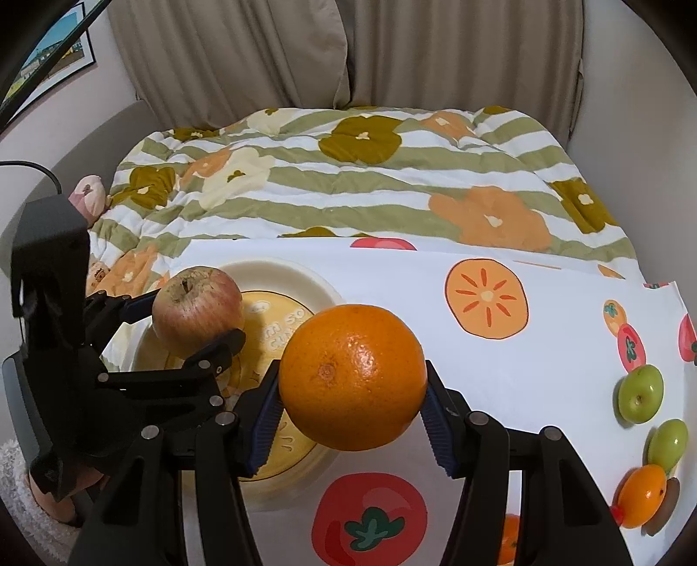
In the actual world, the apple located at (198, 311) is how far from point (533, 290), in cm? 28.1 centimeters.
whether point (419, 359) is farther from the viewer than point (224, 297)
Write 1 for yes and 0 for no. 0
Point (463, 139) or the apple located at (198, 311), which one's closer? The apple located at (198, 311).
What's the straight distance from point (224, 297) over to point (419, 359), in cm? 13.6 centimeters.
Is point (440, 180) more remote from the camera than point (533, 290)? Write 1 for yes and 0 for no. 1
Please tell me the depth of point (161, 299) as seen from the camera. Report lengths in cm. 15.7 centimeters.
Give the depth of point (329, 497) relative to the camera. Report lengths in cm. 14.4 centimeters.
